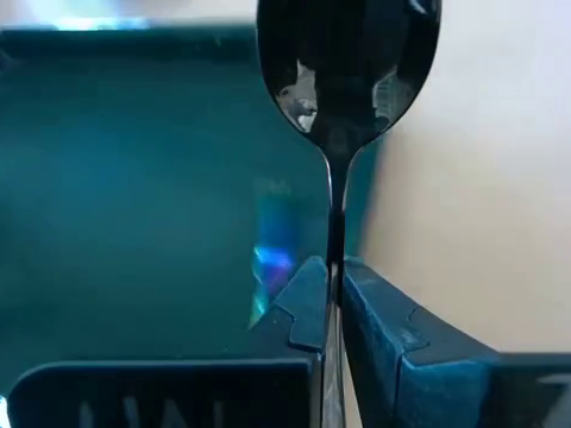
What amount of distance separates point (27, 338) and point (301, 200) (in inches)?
11.98

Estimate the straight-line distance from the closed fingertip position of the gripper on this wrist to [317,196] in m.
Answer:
0.14

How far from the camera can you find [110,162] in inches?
13.33

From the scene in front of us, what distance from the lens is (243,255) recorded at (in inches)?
10.66

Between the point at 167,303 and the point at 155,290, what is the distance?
0.01 m

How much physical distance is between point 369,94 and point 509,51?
0.585 feet

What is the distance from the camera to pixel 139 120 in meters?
0.33

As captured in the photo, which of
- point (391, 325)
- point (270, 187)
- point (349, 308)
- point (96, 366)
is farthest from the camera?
point (270, 187)

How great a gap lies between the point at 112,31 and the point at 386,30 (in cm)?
31.4

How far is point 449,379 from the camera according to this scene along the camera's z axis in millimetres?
43

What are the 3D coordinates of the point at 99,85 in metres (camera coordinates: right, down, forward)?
(-0.167, -0.116, 0.354)

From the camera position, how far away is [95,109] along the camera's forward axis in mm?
354

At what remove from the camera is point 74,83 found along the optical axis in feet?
1.22

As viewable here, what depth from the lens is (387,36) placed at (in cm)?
8.7

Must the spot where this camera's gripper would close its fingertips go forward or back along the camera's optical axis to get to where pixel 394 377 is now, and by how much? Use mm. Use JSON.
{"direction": "back", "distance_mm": 48}

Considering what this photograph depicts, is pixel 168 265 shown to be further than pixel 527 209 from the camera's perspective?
Yes

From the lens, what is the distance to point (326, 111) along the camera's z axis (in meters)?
0.09

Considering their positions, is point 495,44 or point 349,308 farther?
point 495,44

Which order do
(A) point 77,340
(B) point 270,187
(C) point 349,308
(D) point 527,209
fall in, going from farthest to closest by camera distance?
1. (A) point 77,340
2. (B) point 270,187
3. (D) point 527,209
4. (C) point 349,308

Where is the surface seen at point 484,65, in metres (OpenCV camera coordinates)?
(0.118, -0.087, 0.221)

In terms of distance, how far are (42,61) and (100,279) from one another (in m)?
0.24

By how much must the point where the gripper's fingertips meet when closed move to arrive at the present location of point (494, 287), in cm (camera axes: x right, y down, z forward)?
(9.9, 2.3, 9.8)

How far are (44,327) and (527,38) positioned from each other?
438 mm

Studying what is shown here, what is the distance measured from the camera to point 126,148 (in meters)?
0.33

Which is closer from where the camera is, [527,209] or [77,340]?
[527,209]

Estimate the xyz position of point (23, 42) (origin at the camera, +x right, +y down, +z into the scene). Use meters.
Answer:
(-0.265, -0.174, 0.401)

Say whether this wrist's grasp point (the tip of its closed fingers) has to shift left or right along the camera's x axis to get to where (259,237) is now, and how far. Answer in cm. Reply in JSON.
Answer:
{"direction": "left", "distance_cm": 3.3}
